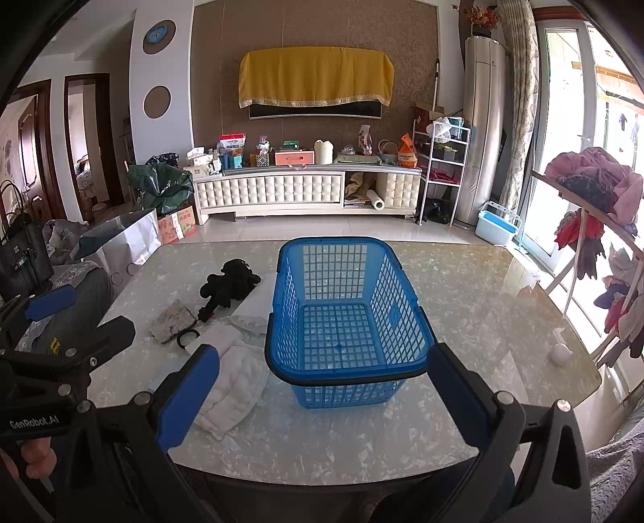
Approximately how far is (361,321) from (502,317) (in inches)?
12.64

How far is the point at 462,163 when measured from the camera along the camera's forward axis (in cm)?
148.3

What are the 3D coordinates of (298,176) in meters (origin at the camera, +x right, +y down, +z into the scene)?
(-0.179, -0.673, 1.592)

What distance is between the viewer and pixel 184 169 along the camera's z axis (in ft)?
4.64

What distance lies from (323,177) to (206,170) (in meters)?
0.82

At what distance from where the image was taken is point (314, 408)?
29.9 centimetres

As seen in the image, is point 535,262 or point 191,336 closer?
point 191,336

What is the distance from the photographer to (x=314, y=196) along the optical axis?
5.564ft

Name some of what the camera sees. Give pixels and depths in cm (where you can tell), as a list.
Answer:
- small white ball (560, 354)
- TV cabinet (306, 191): 166.6 cm
- empty blue basket (345, 318): 43.3 cm
- black plush toy (227, 288): 44.5 cm
- quilted white cloth (230, 386): 30.5 cm
- clothes rack (581, 236)

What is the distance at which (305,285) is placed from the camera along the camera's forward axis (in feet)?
1.43

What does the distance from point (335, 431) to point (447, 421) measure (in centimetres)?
15.7

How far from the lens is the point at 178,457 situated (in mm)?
216

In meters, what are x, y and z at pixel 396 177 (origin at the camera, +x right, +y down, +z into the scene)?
(0.521, -0.705, 1.634)

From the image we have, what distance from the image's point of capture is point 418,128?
1585 millimetres

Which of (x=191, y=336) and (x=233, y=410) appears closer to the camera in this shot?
(x=233, y=410)

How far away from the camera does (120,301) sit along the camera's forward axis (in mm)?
443

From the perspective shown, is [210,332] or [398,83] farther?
[398,83]

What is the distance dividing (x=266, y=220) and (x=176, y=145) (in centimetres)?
110.5
